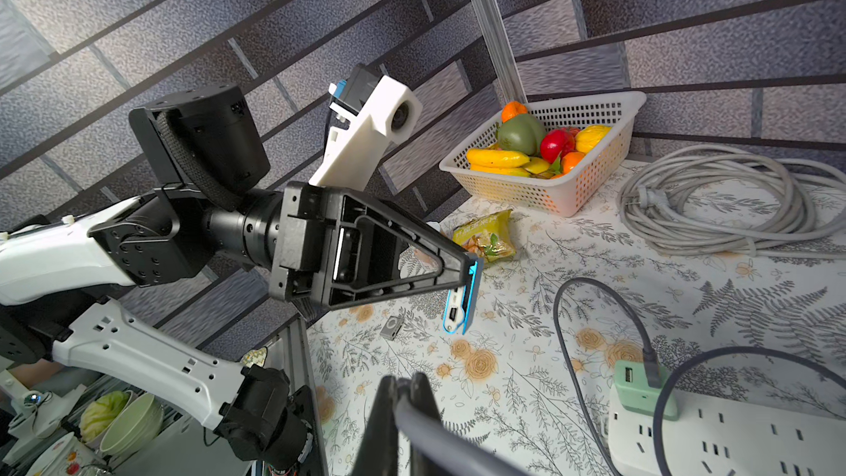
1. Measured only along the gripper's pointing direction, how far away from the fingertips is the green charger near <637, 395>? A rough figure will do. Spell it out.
twelve centimetres
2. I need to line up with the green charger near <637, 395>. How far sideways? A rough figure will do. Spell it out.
right twenty-one centimetres
